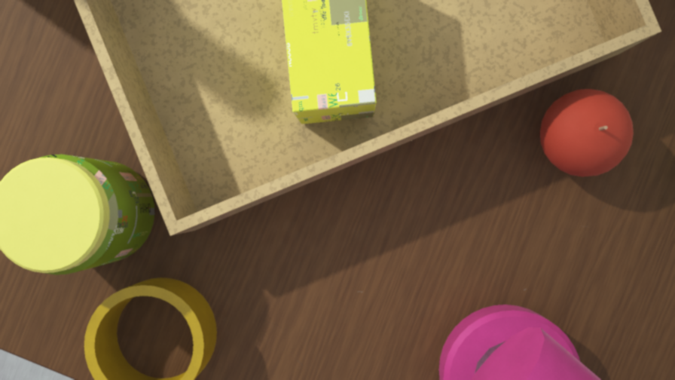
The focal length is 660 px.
The jar located at 72,213 lies at roughly 0.443 m from the camera.
Pixel 650,258 is at a depth of 0.543 m.
Along the camera's viewing axis, pixel 427,63 is 0.546 m out.
The estimated distance from pixel 169,163 to the jar located at 72,213 is 0.100 m.
